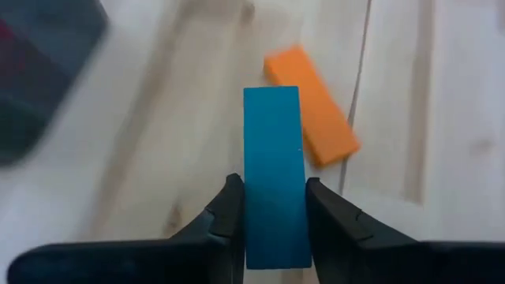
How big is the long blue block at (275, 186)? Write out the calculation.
True size ≈ 7.1 cm
Endpoints: (271, 87), (279, 268)
Size in the image = √((279 - 271)² + (268 - 87)²) = 181 px
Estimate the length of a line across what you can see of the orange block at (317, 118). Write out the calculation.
True size ≈ 7.3 cm
Endpoints: (281, 51), (340, 160)
Size in the image = √((340 - 281)² + (160 - 51)²) = 124 px
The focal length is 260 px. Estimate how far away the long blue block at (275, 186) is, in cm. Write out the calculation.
Depth = focal length × true size / size in the image = 260 × 7.1 / 181 = 10.2 cm
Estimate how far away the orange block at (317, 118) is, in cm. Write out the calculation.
Depth = focal length × true size / size in the image = 260 × 7.3 / 124 = 15.3 cm
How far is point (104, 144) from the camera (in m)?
0.15
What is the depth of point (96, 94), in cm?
15.9
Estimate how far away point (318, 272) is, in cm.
8.5
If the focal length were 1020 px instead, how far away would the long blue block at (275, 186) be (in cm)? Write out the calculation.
Depth = focal length × true size / size in the image = 1020 × 7.1 / 181 = 40.0 cm
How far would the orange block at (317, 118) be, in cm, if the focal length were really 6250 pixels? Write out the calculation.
Depth = focal length × true size / size in the image = 6250 × 7.3 / 124 = 367.9 cm
